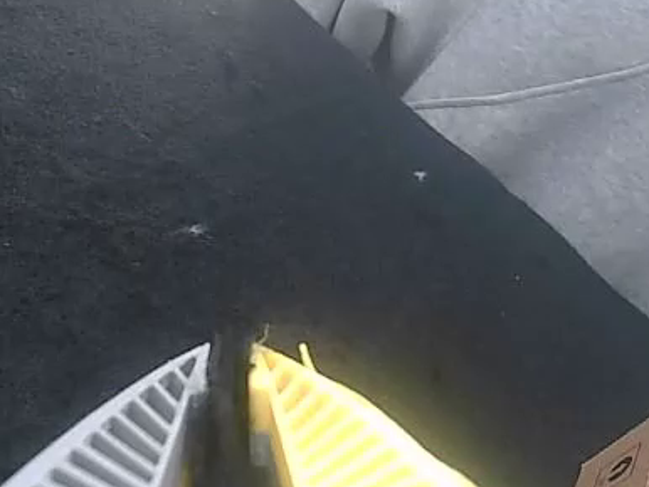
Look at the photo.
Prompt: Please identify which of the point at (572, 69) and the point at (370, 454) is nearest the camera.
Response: the point at (370, 454)

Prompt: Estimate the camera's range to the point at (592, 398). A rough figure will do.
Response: 37 cm

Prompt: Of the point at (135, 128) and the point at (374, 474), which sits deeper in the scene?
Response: the point at (135, 128)

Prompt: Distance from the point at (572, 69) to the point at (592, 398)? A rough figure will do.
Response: 22 cm

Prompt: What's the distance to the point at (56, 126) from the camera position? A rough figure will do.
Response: 30 cm

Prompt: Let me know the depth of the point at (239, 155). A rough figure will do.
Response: 35 cm

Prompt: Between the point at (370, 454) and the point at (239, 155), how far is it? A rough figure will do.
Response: 26 cm

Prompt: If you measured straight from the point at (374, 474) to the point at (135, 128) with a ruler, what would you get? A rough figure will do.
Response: 25 cm

